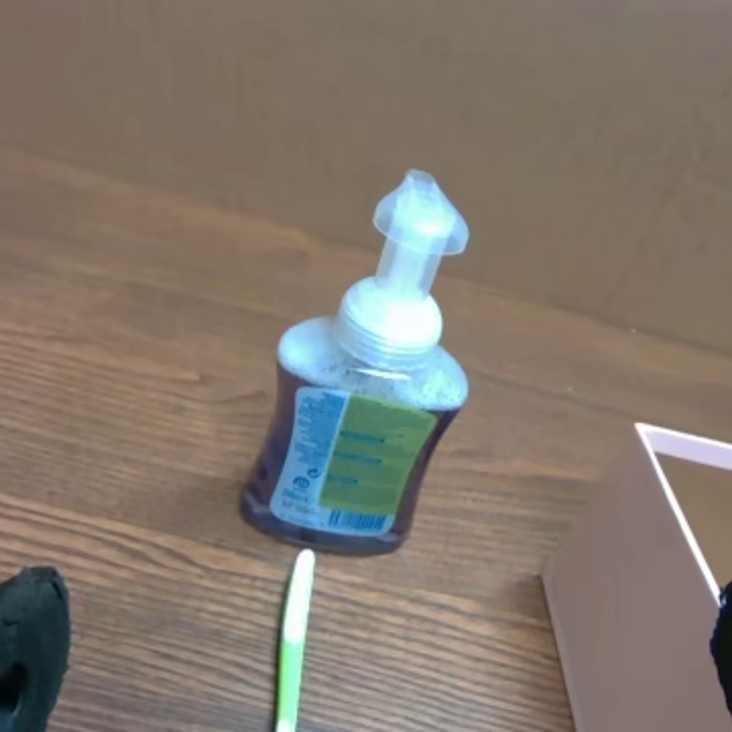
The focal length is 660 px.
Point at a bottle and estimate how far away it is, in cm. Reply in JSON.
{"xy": [369, 377], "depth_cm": 25.6}
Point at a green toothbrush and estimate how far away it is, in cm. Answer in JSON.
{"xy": [301, 578], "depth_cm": 28.3}
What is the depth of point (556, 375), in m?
0.519
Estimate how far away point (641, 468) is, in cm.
26.7
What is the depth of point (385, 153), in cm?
56.0
